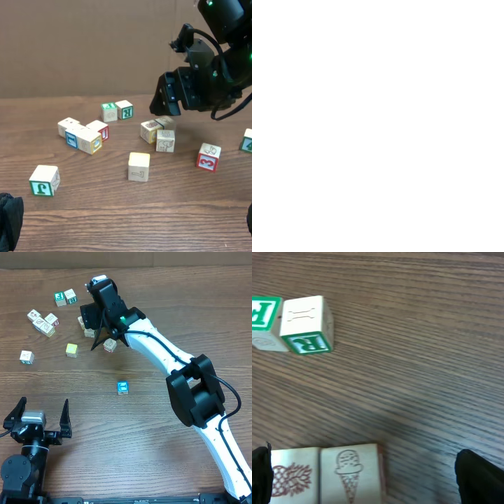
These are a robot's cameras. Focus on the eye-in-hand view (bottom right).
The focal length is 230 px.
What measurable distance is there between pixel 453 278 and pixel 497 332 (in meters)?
0.060

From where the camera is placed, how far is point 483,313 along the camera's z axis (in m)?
0.177

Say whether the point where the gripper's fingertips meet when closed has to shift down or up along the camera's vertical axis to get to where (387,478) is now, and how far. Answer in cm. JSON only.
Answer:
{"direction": "down", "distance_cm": 2.7}

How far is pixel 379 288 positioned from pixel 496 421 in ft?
0.454

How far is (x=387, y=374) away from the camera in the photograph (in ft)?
0.542

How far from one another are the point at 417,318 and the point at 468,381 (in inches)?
2.47

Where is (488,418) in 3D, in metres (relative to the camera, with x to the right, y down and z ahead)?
(0.070, 0.026, 0.148)

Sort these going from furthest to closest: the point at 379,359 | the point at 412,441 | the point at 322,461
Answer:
1. the point at 379,359
2. the point at 412,441
3. the point at 322,461

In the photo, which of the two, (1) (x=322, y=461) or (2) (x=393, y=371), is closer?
(1) (x=322, y=461)

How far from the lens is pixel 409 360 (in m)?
0.168

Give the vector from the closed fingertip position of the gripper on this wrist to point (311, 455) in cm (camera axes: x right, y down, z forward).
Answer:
(-3.1, 0.7, 2.5)

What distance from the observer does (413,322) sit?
0.590 ft

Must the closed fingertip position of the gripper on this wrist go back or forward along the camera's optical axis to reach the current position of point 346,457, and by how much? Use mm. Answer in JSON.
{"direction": "forward", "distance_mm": 22}

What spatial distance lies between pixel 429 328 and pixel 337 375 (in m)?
0.079

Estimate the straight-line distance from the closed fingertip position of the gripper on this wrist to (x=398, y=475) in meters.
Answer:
0.054

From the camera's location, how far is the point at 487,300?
0.181m

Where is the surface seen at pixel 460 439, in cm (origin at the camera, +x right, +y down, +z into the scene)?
(5.1, 3.9, 14.4)

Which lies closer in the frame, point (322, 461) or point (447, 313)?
point (322, 461)

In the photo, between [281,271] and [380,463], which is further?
[281,271]

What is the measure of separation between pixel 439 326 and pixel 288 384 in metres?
0.124

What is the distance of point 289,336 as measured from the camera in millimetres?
153

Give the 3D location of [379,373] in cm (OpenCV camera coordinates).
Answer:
(0.1, -0.3, 16.6)

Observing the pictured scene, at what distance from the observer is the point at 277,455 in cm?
12.1

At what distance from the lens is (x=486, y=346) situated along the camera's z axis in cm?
16.6

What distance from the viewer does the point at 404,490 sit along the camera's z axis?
0.136 m

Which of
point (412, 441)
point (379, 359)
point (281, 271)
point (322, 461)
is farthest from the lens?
point (281, 271)

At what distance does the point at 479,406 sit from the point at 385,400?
0.062 metres
